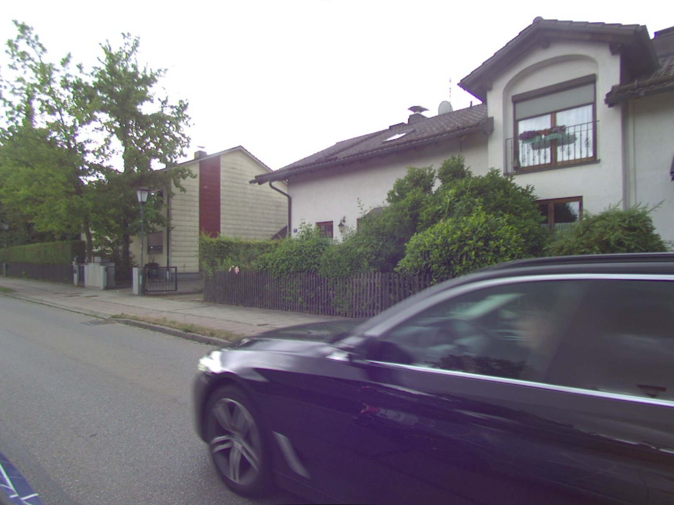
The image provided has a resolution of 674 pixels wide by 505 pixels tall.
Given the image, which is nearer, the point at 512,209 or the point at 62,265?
the point at 512,209

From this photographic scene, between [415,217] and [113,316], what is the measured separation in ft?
26.9

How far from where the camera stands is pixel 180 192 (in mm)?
24969

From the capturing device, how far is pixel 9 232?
1469 inches

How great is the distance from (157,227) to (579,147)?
74.7 feet

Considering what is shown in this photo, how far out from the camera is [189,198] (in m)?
25.3

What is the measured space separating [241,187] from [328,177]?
1360cm

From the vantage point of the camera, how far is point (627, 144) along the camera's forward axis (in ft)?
32.0

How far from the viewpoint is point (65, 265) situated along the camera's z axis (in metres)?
22.8

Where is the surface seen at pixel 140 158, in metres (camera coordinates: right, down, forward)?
(-9.92, -4.62, 21.01)

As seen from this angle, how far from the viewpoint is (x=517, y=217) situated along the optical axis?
8.71m

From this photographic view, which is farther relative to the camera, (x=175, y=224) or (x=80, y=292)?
(x=175, y=224)

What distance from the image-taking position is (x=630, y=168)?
32.0 ft

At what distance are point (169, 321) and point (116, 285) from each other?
14000 mm

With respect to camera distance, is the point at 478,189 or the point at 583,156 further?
the point at 583,156

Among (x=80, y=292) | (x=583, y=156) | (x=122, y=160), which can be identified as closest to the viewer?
(x=583, y=156)

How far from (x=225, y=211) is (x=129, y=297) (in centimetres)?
1162

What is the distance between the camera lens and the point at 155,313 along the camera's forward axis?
37.5 ft

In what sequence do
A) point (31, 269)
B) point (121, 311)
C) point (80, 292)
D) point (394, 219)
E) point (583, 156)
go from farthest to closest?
point (31, 269) → point (80, 292) → point (121, 311) → point (583, 156) → point (394, 219)

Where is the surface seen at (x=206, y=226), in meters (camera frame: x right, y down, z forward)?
(-8.16, -1.60, 26.05)

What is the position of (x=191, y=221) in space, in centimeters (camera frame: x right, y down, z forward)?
(-884, -181, 2537)

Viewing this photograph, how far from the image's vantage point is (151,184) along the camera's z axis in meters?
22.9

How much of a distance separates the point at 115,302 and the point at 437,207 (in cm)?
1163
